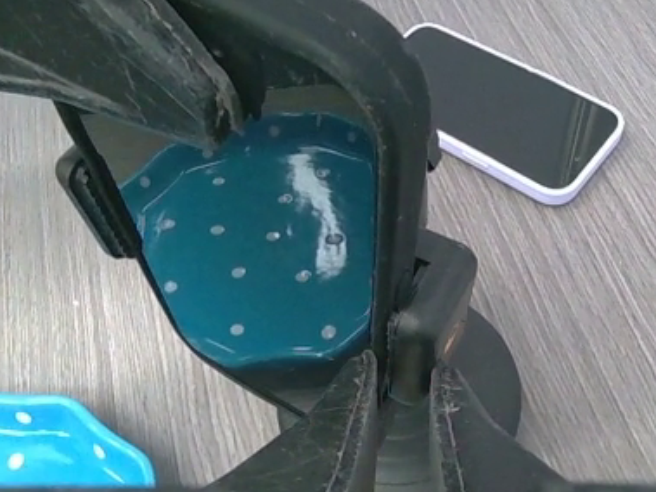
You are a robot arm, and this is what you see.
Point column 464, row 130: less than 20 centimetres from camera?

No

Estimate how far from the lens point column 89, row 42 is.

10.0 centimetres

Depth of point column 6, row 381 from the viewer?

36.2 centimetres

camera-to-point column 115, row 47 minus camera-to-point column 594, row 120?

-27.6 centimetres

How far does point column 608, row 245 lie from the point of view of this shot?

34.2 centimetres

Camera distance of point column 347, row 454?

9.2 centimetres

